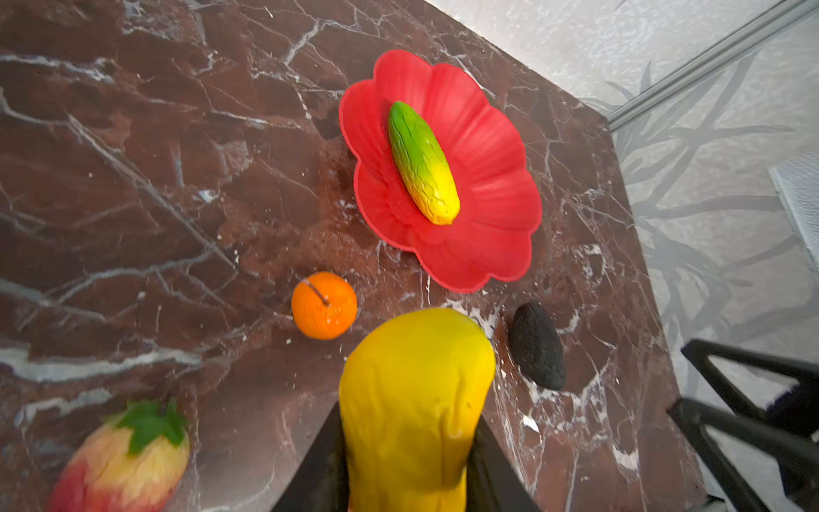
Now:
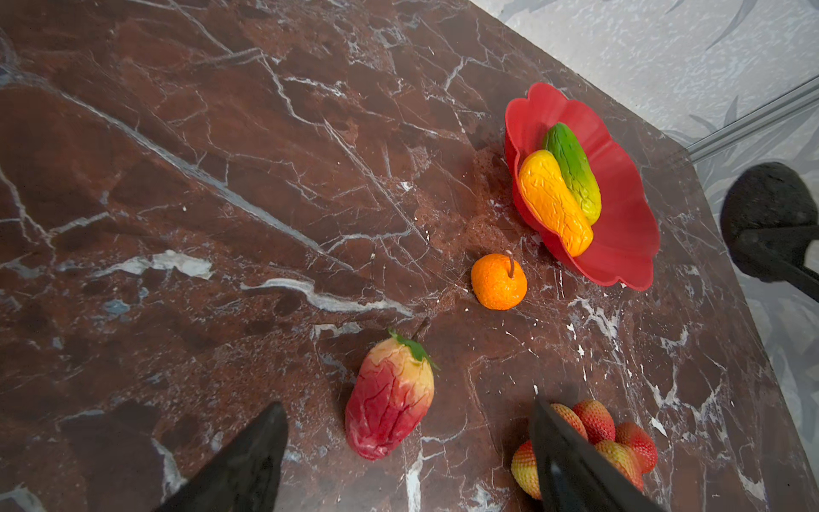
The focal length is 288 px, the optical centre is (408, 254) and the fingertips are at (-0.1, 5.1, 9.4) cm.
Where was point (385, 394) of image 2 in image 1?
[71, 510]
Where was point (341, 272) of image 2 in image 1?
[81, 325]
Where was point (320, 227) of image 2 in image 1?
[48, 269]
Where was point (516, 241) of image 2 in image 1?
[372, 246]
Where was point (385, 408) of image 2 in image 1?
out of view
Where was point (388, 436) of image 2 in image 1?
out of view
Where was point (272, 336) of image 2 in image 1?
out of view
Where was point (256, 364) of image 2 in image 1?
out of view
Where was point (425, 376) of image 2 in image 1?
[148, 467]
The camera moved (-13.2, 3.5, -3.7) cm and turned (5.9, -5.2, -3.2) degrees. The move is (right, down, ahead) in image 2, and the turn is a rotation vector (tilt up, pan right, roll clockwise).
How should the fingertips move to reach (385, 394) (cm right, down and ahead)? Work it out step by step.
In image 1: (71, 510)
Lens distortion: small
Corrected for the turn = (71, 510) rotated by (-5.9, 5.2, 3.2) degrees = (86, 518)
Shift in x = 86 - 385 = -299 px
Pixels from centre = 86 - 408 = -322 px
Depth = (focal length * move right - pixels from centre * move ahead) / shift = (288 * (-13.2) - (-322) * (-3.7)) / (-299) = (-3801.6 - 1191.4) / (-299) = -4993 / (-299) = 16.7 cm
Right of the camera ≈ -1.3 cm
Down from the camera ≈ 7.6 cm
Offset = (right, down, depth) - fingertips = (-1.3, 7.6, 16.7) - (-0.1, 5.1, 9.4) = (-1.2, 2.5, 7.3) cm
Between the fingers? no
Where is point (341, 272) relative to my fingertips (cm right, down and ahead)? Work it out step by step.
In image 1: (81, 325)
Lens distortion: small
Corrected for the turn = (81, 325) rotated by (-5.9, 5.2, 3.2) degrees = (124, 332)
Shift in x = 124 - 341 = -217 px
Pixels from centre = 124 - 408 = -284 px
Depth = (focal length * move right - pixels from centre * move ahead) / shift = (288 * (-13.2) - (-284) * (-3.7)) / (-217) = (-3801.6 - 1050.8) / (-217) = -4852.4 / (-217) = 22.4 cm
Right of the camera = (x - centre x) * depth / focal length = (341 - 408) * 22.4 / 288 = -5.2 cm
Down from the camera = (y - centre y) * depth / focal length = (272 - 254) * 22.4 / 288 = 1.4 cm
Offset = (right, down, depth) - fingertips = (-5.2, 1.4, 22.4) - (-0.1, 5.1, 9.4) = (-5.1, -3.7, 13.0) cm
Between the fingers? no
